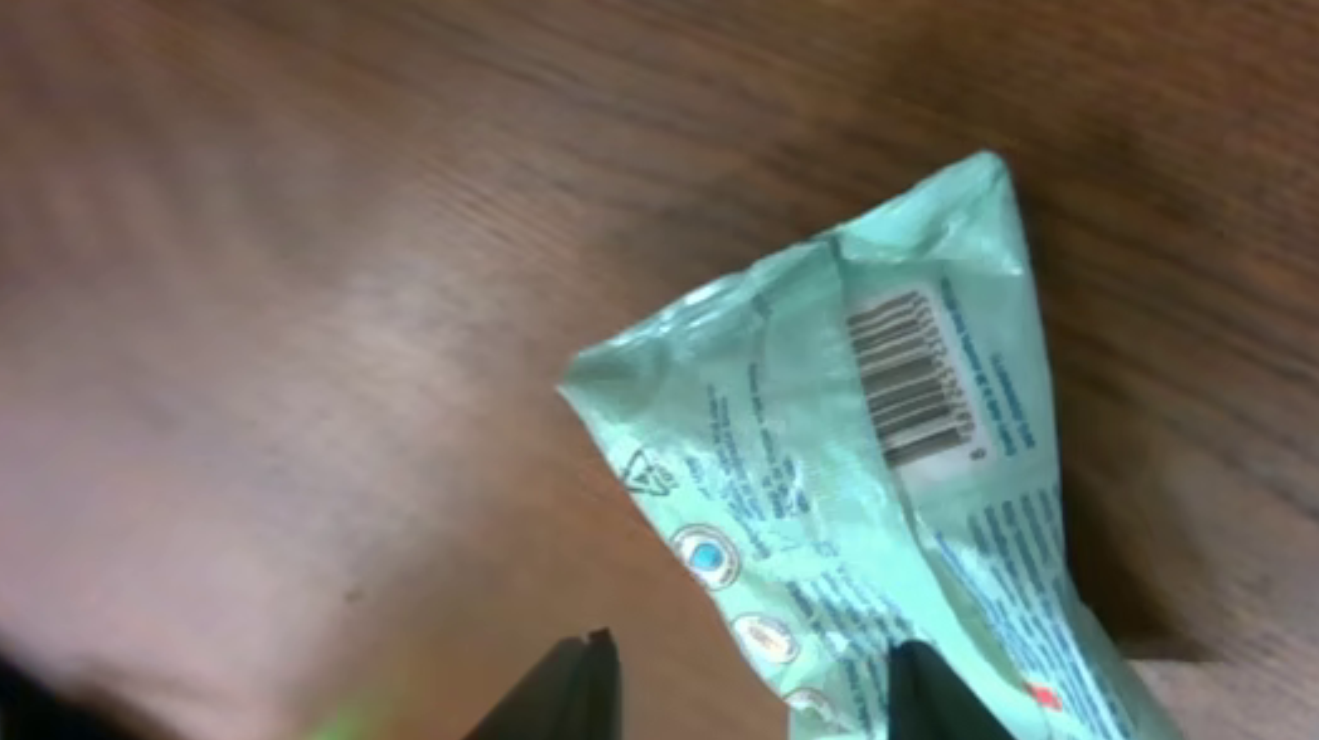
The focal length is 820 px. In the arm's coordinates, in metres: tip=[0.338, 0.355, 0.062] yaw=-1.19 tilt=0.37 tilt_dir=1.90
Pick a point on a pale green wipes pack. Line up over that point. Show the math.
Pale green wipes pack: pixel (816, 411)
Where the gripper would land: (867, 439)
Gap right in the image ≈ 0.000 m
Gap up in the image ≈ 0.022 m
Image right, in the arm's axes = (cos(yaw), sin(yaw)) = (cos(-1.19), sin(-1.19)) = (0.372, -0.928)
Image up, in the arm's axes = (-sin(yaw), cos(yaw)) = (0.928, 0.372)
Move = gap right · image right + gap up · image up = 0.000 · (0.372, -0.928) + 0.022 · (0.928, 0.372) = (0.020, 0.008) m
Target = tip + move = (0.338, 0.355) + (0.020, 0.008) = (0.358, 0.363) m
Distance to move = √(0.020² + 0.008²) = 0.022 m
Lined up before the move (within 0.02 m)? 0.022 ≥ 0.02, so no
